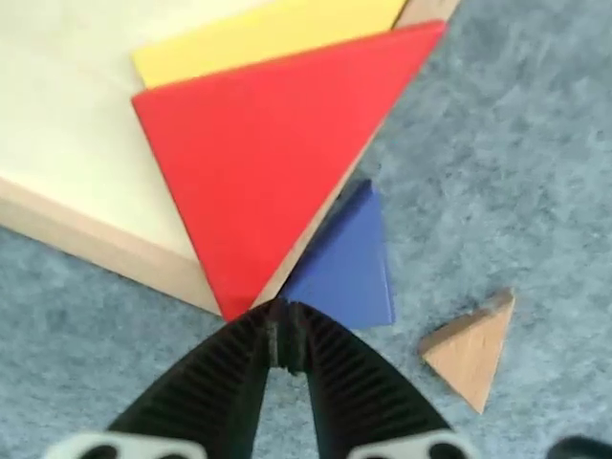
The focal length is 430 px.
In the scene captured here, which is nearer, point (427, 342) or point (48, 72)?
point (48, 72)

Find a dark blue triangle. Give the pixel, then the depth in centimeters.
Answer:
(344,263), 12.7 centimeters

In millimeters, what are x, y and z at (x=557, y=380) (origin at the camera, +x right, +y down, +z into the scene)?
(87, 55, 157)

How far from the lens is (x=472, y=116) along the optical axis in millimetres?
112

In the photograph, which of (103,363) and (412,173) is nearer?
(412,173)

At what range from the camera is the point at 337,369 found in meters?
0.097

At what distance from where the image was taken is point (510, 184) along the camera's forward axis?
0.121 m

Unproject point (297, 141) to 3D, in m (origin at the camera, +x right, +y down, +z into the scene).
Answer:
(-0.005, -0.021, 0.103)

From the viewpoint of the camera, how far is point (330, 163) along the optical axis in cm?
10.5

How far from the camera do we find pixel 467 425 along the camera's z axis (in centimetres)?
17.2

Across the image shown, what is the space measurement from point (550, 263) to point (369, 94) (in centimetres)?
8.1

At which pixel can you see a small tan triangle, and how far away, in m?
(472, 350), 0.140 m

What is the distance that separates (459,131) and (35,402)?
186mm

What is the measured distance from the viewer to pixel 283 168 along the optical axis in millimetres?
106

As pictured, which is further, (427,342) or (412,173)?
(427,342)

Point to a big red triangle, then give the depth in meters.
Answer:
(269,163), 0.106 meters

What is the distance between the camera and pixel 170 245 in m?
0.129

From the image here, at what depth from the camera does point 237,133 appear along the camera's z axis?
103mm

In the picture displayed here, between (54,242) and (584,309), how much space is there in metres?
0.166

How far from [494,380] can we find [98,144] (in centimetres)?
15.2
